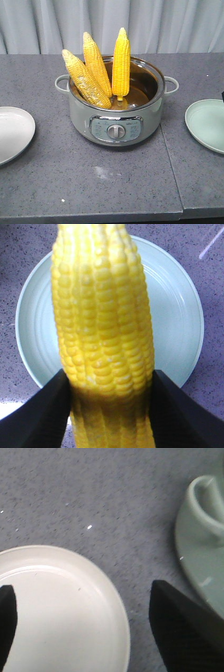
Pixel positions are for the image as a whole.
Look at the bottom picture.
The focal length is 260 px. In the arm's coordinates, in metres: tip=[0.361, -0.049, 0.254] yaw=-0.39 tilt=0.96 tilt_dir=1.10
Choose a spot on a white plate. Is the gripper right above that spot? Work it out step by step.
White plate: at (52, 630)
Where the gripper would land: (57, 660)
Offset right in the picture ~ -0.007 m
Offset up in the picture ~ 0.028 m
Picture right, in the arm's axes = (cos(yaw), sin(yaw)) = (cos(-0.39), sin(-0.39)) = (0.925, -0.380)
Picture up, in the arm's axes = (-sin(yaw), cos(yaw)) = (0.380, 0.925)
Move = offset right * picture right + offset up * picture up = -0.007 * (0.925, -0.380) + 0.028 * (0.380, 0.925) = (0.004, 0.029) m
Goal = tip + move = (0.361, -0.049) + (0.004, 0.029) = (0.365, -0.020) m
Distance to move = sqrt(0.004**2 + 0.029**2) = 0.029 m
Lined up (within 0.02 m)? 0.029 >= 0.02, so no
